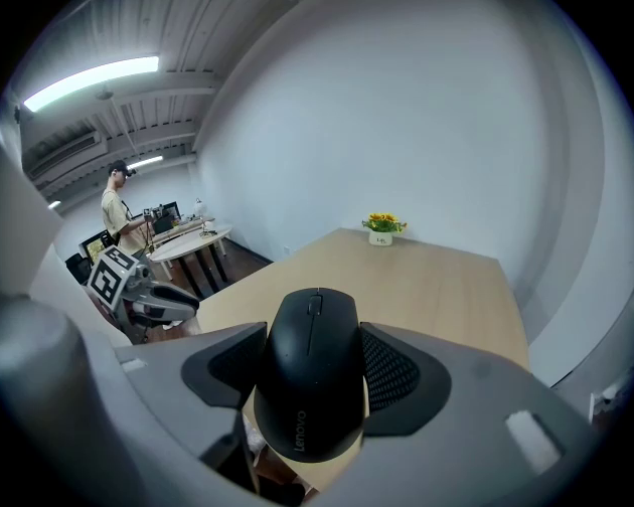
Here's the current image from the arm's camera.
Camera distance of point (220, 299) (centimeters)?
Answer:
~52.0 centimeters
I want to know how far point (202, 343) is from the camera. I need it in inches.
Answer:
~2.4 inches
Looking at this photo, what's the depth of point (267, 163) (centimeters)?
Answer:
~137.5 centimeters
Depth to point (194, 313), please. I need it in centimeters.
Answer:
~21.6 centimeters
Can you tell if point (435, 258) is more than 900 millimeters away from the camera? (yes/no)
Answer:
No
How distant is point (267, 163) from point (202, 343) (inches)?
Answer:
~66.6 inches
